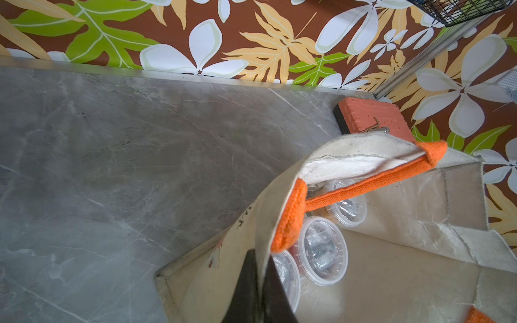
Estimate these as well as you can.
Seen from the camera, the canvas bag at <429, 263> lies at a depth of 23.7 cm.
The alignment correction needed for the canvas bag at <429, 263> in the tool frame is 22.6 cm to the right and 13.3 cm down.
